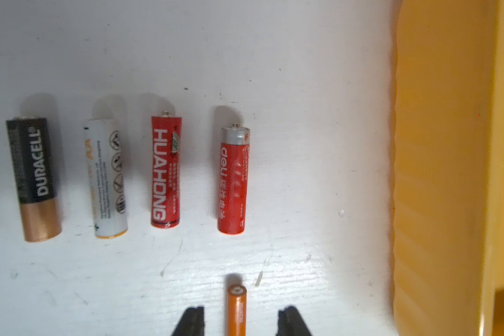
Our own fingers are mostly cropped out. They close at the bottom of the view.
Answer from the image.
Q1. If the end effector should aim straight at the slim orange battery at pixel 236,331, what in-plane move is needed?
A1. left 0.4 centimetres and down 5.8 centimetres

